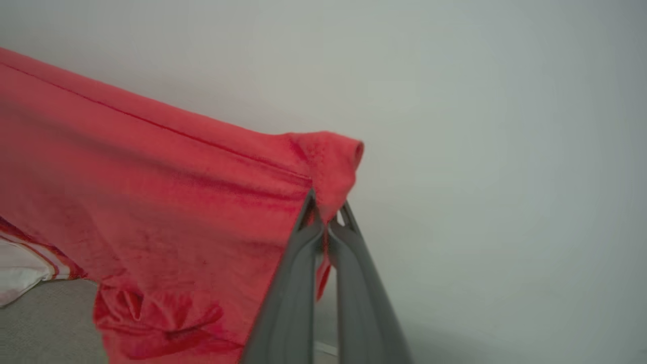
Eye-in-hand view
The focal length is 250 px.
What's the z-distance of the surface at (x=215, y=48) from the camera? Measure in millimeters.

193 millimeters.

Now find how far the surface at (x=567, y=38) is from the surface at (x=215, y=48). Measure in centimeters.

24.7 centimeters.

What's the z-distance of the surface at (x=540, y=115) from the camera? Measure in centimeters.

18.0 centimeters.

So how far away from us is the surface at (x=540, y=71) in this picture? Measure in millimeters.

165 millimeters.

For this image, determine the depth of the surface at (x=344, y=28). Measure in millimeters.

171 millimeters.

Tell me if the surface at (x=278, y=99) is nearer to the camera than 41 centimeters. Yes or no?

Yes.

